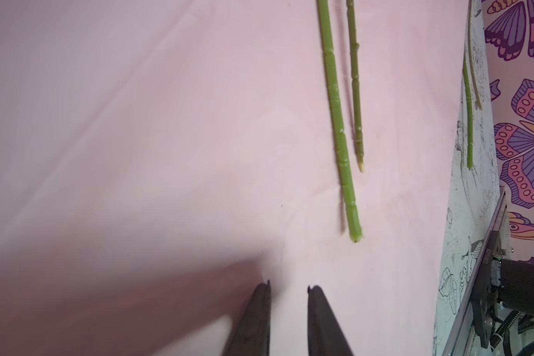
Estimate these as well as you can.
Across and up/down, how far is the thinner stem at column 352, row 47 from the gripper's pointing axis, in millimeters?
It's 38 millimeters right and 72 millimeters up in the gripper's frame.

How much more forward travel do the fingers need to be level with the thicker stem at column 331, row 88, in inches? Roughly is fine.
About 3 inches along the axis.

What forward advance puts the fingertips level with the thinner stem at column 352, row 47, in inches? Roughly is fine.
The thinner stem at column 352, row 47 is 4 inches ahead.

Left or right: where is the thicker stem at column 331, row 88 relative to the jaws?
Right.

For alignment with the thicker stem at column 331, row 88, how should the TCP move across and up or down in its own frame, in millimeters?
Aligning the claw with the thicker stem at column 331, row 88 in the gripper's frame takes 24 millimeters right and 57 millimeters up.

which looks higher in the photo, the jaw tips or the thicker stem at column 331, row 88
The thicker stem at column 331, row 88 is higher in the photo.

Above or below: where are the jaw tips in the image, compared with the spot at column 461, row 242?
The jaw tips appear below the spot at column 461, row 242 in the image.

